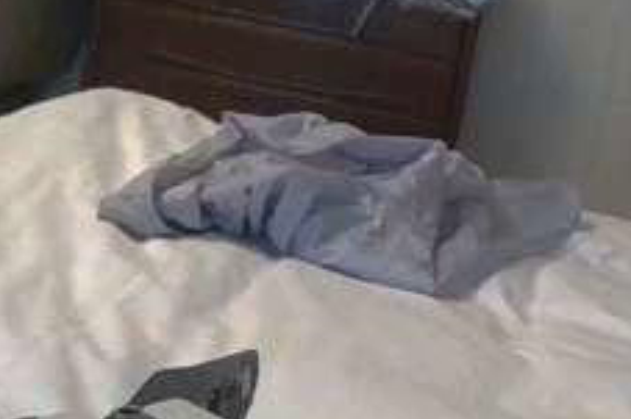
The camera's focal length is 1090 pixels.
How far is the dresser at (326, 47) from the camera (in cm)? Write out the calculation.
Physical span ≈ 112.9 cm
Edge pixels: (97, 5), (469, 73)
Span in pixels = √((469 - 97)² + (73 - 5)²) = 378 px
Depth = focal length × physical span / span in pixels = 1090 × 112.9 / 378 = 325.6 cm
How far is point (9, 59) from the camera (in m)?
3.275
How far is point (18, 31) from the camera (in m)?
3.248
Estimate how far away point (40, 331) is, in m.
0.832
